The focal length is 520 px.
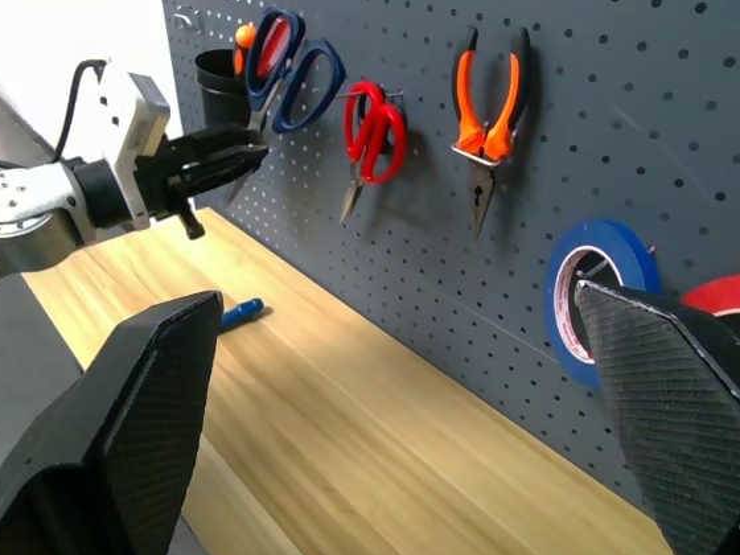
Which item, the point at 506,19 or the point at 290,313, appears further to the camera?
the point at 290,313

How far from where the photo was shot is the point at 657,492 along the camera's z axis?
3.23 inches

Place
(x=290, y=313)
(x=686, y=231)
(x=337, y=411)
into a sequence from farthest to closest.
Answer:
(x=290, y=313), (x=337, y=411), (x=686, y=231)

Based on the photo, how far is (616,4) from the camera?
320 millimetres

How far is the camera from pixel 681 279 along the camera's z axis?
0.355 meters

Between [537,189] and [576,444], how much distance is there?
254 millimetres

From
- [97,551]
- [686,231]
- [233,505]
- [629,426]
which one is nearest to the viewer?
[97,551]

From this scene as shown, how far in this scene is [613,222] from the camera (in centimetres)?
36.6

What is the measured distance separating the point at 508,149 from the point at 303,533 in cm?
34.0

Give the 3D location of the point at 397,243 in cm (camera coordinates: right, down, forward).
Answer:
(2.9, -3.7, 56.2)

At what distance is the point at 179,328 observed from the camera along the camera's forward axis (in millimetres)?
80

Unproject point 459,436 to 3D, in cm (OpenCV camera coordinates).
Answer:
(8.5, 15.2, 49.9)

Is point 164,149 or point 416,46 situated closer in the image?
point 164,149

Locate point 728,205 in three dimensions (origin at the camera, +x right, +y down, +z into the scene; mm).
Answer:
(219, -44, 320)

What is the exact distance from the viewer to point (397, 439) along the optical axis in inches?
19.45

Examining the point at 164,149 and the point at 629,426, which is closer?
the point at 629,426

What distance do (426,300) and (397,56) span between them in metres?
0.250

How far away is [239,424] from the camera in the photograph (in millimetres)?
501

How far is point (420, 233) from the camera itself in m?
0.527

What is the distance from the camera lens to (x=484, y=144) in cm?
39.8

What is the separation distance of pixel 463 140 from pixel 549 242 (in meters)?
0.108

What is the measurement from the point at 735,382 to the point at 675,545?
2.8 cm

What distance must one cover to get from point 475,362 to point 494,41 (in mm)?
316
